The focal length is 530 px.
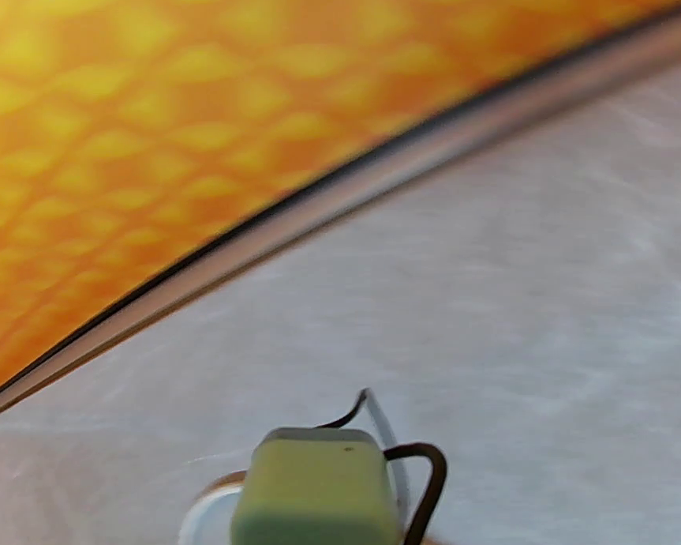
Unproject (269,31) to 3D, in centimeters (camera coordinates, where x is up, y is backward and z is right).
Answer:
(11.0, -22.0, -3.0)

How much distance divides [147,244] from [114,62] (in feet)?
0.60

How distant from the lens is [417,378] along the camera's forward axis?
264 mm

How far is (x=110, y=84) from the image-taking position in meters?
0.23

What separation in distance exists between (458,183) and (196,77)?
0.14 meters

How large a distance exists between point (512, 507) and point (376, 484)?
179mm

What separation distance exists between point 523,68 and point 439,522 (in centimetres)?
24.4

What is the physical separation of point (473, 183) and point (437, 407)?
115mm

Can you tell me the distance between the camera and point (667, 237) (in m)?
0.20

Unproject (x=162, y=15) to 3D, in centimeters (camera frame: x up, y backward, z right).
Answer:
(11.1, -19.7, -7.3)

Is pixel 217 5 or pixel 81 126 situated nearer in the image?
pixel 217 5

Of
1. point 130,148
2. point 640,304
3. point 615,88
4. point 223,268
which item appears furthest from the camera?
point 223,268

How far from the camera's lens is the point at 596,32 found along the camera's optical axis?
241mm

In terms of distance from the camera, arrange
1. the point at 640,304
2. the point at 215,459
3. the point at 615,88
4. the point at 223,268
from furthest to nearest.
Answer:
the point at 223,268 > the point at 215,459 > the point at 615,88 > the point at 640,304

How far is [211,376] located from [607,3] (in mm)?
339

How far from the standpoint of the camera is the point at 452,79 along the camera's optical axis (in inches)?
10.63

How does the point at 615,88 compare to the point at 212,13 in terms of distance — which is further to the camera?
the point at 615,88

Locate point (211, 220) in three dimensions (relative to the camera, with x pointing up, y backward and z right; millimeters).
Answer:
(37, -364, -90)

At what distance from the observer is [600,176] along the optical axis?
22.7 centimetres

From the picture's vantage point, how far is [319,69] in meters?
0.25

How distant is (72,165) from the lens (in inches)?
10.72

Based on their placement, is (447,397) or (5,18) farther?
(447,397)

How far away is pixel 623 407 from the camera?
20.1cm
